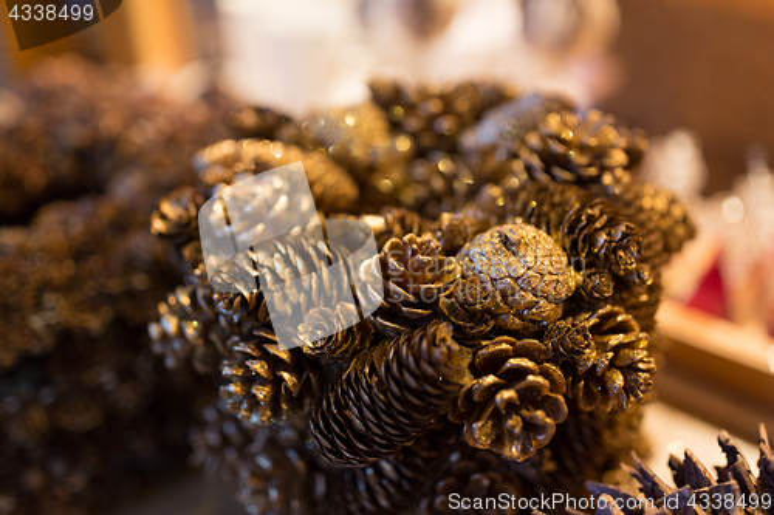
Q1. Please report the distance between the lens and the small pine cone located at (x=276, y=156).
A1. 0.290 m

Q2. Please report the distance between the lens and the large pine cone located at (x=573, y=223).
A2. 0.245 m

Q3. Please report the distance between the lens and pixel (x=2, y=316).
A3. 0.332 m

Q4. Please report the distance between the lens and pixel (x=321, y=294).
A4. 0.238 m

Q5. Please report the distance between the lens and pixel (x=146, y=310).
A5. 0.360 m

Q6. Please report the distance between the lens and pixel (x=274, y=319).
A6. 0.238 m

